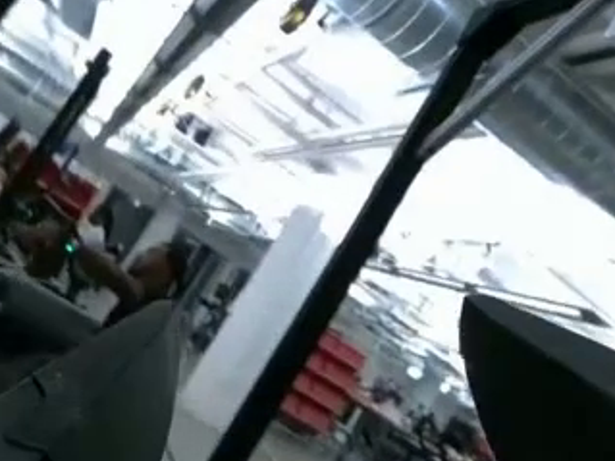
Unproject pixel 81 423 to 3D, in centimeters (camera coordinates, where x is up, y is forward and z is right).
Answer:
(-2.0, 6.4, -2.3)

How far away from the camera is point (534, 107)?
8.452 feet

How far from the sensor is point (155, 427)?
0.263ft

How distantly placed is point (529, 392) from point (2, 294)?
0.32 m

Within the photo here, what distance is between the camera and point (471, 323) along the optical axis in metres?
0.10

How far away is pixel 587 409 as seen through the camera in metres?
0.07

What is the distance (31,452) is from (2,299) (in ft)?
1.02

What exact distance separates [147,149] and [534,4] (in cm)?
423.2

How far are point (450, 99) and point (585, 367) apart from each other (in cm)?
80.4

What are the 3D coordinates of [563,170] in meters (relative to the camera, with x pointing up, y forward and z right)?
(0.257, 2.735, 1.091)

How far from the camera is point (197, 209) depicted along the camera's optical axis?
484.3cm

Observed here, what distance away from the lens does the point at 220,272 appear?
4995mm

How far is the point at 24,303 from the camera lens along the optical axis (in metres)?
0.34

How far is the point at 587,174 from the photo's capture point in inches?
107.09

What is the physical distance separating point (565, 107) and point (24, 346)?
2.61m

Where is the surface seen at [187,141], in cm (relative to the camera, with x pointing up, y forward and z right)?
(68.3, 476.0, -92.7)

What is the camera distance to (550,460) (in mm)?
82
